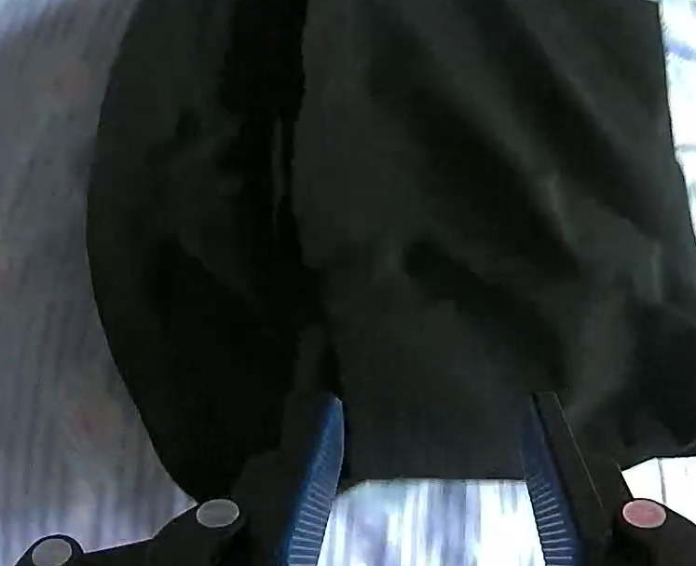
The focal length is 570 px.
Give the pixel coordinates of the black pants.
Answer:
(422, 189)

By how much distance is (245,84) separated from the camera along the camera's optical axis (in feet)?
0.596

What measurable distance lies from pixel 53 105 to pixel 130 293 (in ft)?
0.320

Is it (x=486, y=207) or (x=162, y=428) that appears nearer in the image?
(x=162, y=428)

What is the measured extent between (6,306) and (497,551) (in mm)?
204

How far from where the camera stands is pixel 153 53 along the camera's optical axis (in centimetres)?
16.9

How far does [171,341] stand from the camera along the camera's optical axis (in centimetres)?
15.5

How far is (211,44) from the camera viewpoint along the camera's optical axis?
0.180m

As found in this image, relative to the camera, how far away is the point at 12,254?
0.175 meters

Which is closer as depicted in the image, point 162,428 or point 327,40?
point 162,428

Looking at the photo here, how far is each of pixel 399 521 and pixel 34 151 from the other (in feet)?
0.630

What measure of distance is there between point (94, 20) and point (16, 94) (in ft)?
0.153

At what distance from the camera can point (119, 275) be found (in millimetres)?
153

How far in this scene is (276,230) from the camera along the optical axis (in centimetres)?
17.3

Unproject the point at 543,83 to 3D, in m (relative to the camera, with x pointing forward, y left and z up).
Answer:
(0.217, -0.080, 0.083)

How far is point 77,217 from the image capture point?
18.8cm

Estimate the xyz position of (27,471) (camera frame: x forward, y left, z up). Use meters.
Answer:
(0.158, 0.106, -0.061)

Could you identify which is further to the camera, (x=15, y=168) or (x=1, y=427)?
(x=15, y=168)
